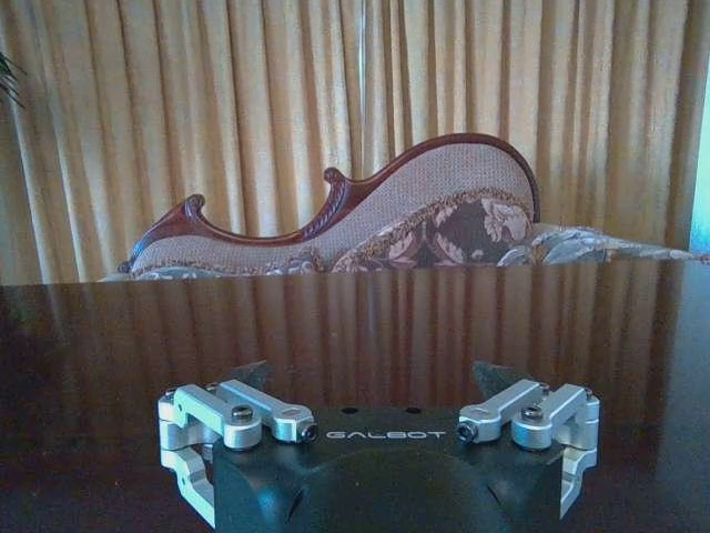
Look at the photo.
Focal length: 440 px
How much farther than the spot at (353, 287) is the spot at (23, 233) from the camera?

approximately 1.79 m

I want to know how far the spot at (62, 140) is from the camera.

approximately 2.21 m

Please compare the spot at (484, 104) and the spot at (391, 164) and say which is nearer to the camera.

the spot at (391, 164)

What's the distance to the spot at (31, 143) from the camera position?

approximately 2.22 m

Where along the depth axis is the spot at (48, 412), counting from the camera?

approximately 0.26 m

